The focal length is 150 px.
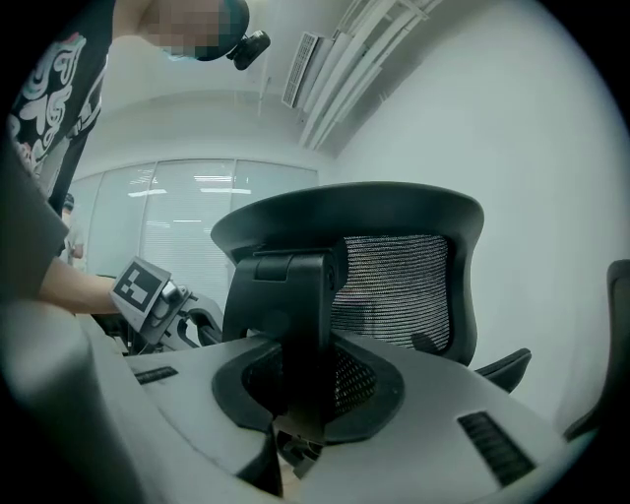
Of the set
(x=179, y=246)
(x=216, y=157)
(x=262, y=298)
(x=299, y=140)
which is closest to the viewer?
(x=262, y=298)

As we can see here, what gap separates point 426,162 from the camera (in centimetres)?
79.1

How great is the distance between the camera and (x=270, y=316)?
0.081 metres

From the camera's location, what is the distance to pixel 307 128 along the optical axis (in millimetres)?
1554

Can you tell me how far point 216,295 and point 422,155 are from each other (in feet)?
7.261

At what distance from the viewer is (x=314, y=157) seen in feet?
6.259

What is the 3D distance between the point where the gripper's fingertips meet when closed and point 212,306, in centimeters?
19.5

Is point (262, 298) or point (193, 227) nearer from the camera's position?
point (262, 298)

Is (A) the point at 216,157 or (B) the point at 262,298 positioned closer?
(B) the point at 262,298

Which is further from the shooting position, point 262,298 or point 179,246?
point 179,246

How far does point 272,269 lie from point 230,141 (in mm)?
2244

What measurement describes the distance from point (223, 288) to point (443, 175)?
2088mm

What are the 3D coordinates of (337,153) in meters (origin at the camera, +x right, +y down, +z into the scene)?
(0.328, -1.457, 1.980)

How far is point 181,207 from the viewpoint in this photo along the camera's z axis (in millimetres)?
1276

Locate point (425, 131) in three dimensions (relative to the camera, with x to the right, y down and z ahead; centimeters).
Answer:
(78.8, -85.0, 74.1)

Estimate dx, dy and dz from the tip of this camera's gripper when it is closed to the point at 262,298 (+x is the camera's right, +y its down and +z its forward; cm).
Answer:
(-2.5, -2.4, -2.1)

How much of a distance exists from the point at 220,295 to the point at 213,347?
168.3cm

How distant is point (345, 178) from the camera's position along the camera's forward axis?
70.55 inches

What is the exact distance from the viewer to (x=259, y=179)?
1624mm

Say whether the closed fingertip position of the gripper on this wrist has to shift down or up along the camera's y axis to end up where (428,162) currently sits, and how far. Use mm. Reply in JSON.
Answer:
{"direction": "up", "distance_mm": 647}

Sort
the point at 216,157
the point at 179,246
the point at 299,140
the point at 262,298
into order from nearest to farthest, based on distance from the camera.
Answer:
the point at 262,298
the point at 179,246
the point at 216,157
the point at 299,140

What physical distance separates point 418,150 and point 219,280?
2123 millimetres

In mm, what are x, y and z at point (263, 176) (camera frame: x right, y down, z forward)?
(-628, -896, 1645)

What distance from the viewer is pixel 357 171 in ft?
5.055

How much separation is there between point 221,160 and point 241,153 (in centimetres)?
26.2

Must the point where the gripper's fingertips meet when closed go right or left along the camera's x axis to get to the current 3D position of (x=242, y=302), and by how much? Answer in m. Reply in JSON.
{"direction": "left", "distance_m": 0.040}

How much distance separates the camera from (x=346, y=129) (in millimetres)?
1722
